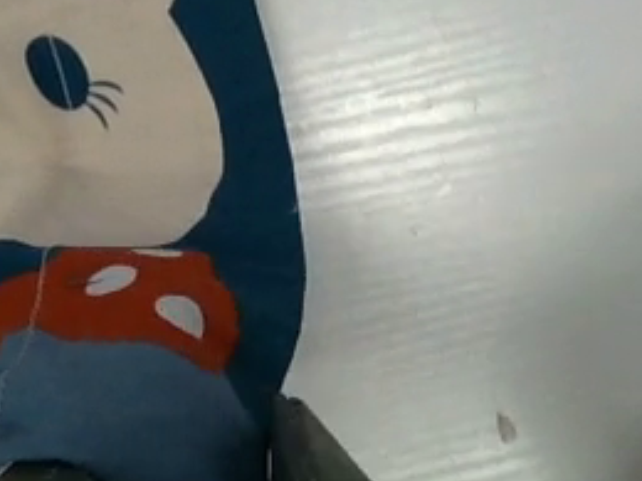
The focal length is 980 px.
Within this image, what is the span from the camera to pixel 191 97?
23.0 cm

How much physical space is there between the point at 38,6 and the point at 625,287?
15.4cm

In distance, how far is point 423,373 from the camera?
0.24 meters

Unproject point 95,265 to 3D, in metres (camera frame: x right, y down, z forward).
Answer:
(-0.053, 0.006, 0.224)

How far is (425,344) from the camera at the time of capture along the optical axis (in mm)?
236

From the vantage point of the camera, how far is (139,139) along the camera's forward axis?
9.02 inches

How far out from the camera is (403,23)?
236mm

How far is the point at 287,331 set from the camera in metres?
0.23

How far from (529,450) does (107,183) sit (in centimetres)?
12.0

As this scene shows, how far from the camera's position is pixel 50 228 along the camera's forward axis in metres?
0.23

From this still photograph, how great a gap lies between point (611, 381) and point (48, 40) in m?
0.16

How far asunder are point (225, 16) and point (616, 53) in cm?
9.2

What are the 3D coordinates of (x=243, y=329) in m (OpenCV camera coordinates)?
(-0.018, 0.021, 0.227)

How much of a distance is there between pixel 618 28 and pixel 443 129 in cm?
4.7

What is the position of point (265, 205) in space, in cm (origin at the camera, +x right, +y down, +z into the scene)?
(-1.3, -0.8, 23.1)

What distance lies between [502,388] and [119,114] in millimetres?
112

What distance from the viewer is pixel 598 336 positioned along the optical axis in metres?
0.24

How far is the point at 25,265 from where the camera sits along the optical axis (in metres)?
0.23
